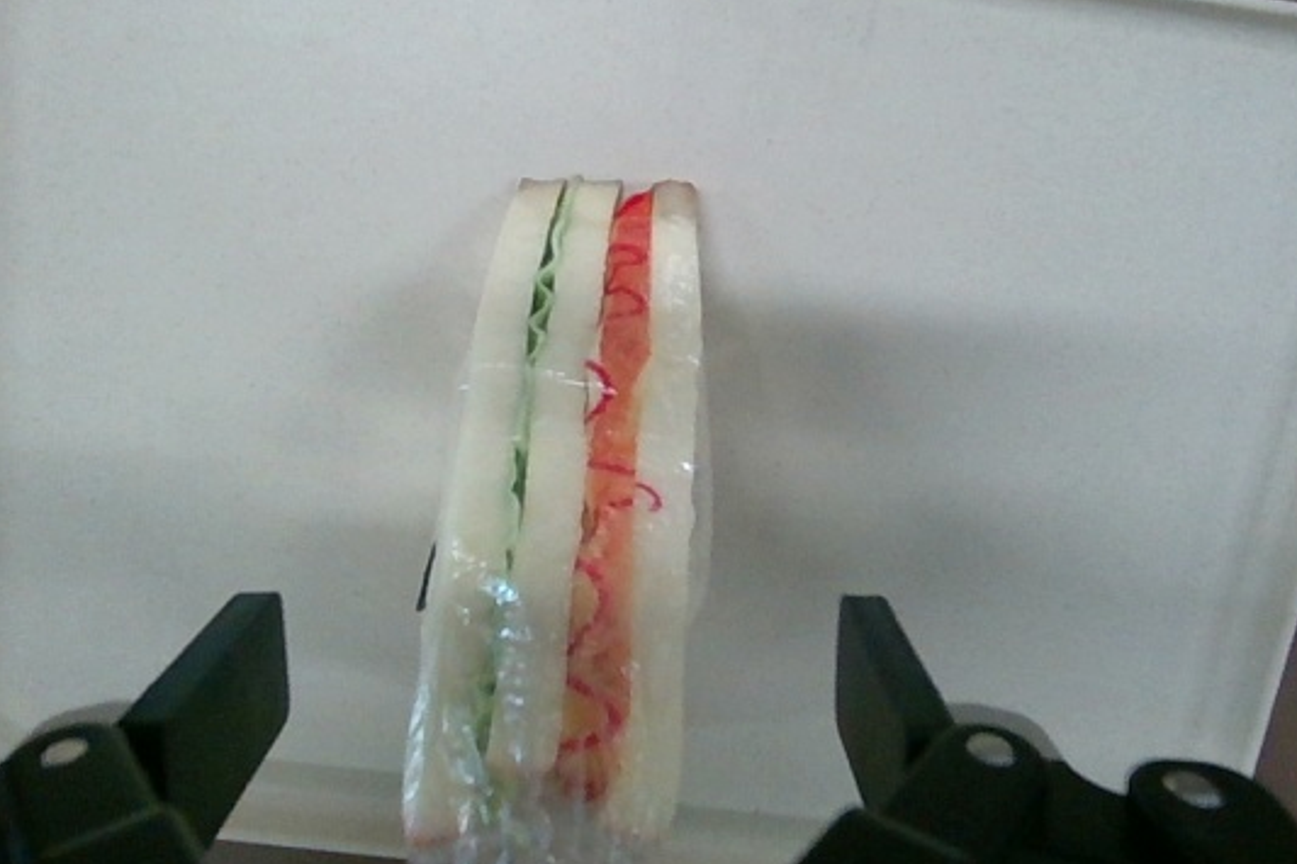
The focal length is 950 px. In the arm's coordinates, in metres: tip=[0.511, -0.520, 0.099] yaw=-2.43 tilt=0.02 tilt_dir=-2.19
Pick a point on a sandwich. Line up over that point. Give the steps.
Sandwich: at (611, 417)
Where the gripper would land: (573, 569)
Gap right in the image ≈ 0.008 m
Gap up in the image ≈ 0.022 m
Image right, in the arm's axes = (cos(yaw), sin(yaw)) = (cos(-2.43), sin(-2.43)) = (-0.757, -0.653)
Image up, in the arm's axes = (-sin(yaw), cos(yaw)) = (0.653, -0.757)
Move = gap right × image right + gap up × image up = 0.008 × (-0.757, -0.653) + 0.022 × (0.653, -0.757) = (0.008, -0.022) m
Goal = tip + move = (0.511, -0.520) + (0.008, -0.022) = (0.519, -0.542) m
Length of the move = √(0.008² + (-0.022)²) = 0.023 m
Already lined up (within 0.02 m)? 0.023 ≥ 0.02, so no
